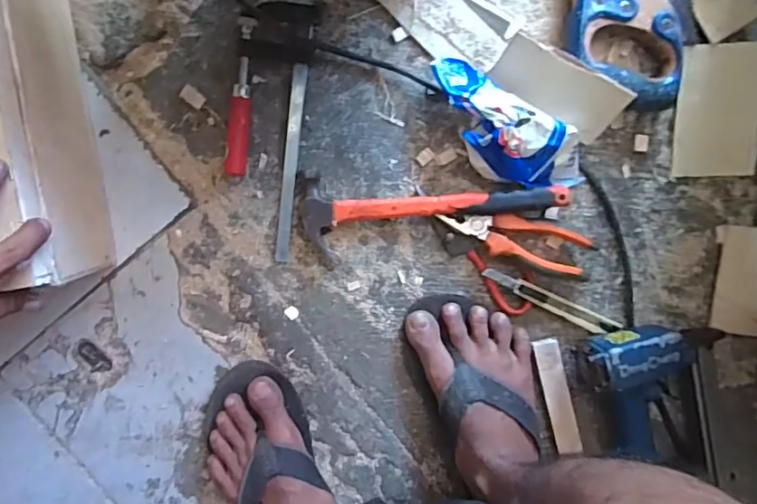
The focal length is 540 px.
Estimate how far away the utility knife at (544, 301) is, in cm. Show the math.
Opposite edges: (483, 271), (615, 332)
Real span parallel to the image plane: about 15.1 cm
Apparent span = sqrt((615 - 483)^2 + (332 - 271)^2) = 145 px
Distance from the camera = focal length * real span / apparent span = 540 * 15.1 / 145 = 56.2 cm
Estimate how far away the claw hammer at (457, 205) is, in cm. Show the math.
Opposite edges: (301, 194), (569, 203)
Real span parallel to the image plane: about 27.2 cm
Apparent span = sqrt((569 - 301)^2 + (203 - 194)^2) = 268 px
Distance from the camera = focal length * real span / apparent span = 540 * 27.2 / 268 = 54.8 cm
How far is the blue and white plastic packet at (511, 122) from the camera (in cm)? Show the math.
Opposite edges: (433, 76), (579, 165)
Real span parallel to the image plane: about 16.5 cm
Apparent span = sqrt((579 - 433)^2 + (165 - 76)^2) = 171 px
Distance from the camera = focal length * real span / apparent span = 540 * 16.5 / 171 = 52.1 cm
